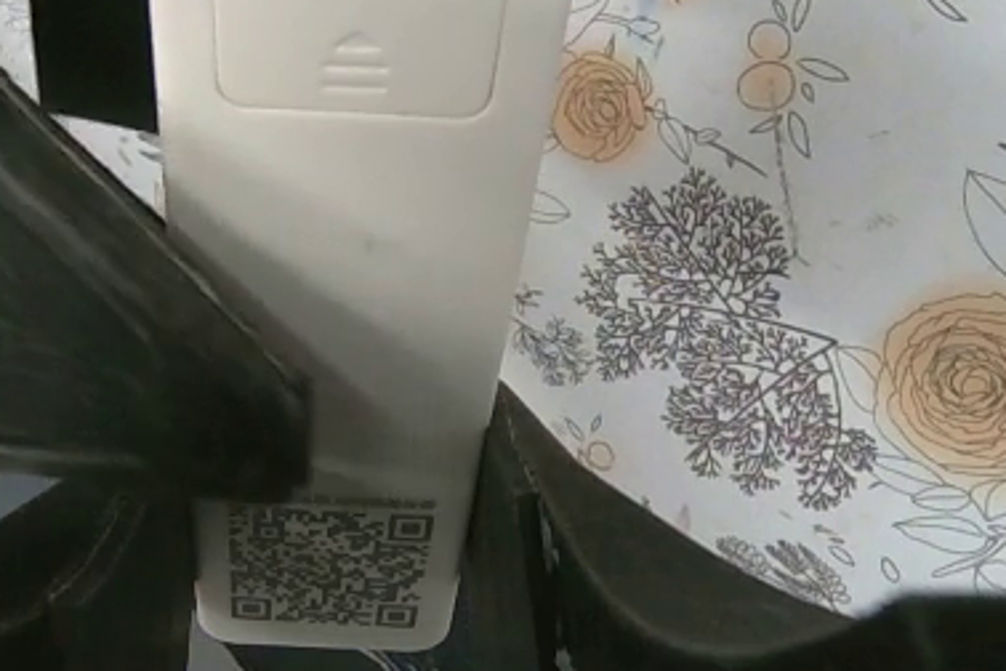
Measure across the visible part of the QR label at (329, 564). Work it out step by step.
Physical size ~ 2.5 cm
Endpoints: (230, 564), (427, 564)
Size in the image = 427 - 230 = 197 px
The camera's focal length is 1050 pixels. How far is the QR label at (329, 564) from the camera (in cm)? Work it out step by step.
Depth = focal length * physical size / size in the image = 1050 * 2.5 / 197 = 13.3 cm
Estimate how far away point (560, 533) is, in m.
0.090
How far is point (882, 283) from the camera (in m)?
0.225
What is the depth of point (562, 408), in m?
0.279
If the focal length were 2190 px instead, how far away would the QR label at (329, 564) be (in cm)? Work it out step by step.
Depth = focal length * physical size / size in the image = 2190 * 2.5 / 197 = 27.8 cm
